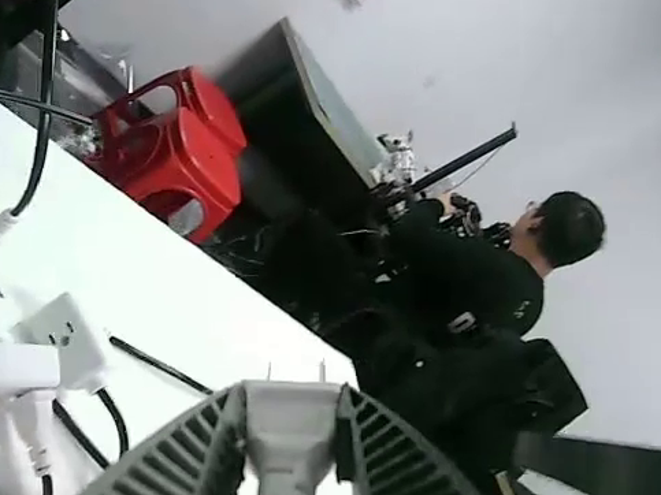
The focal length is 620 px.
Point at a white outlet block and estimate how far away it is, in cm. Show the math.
Location: (59, 324)
Endpoints: (43, 307), (102, 384)
Size in the image = √((102 − 43)² + (384 − 307)²) = 97 px
True size ≈ 5.0 cm
Distance from the camera = focal length × true size ÷ size in the image = 620 × 5.0 ÷ 97 = 32.0 cm
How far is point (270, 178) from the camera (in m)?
1.862
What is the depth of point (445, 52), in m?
1.972
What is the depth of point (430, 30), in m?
1.906
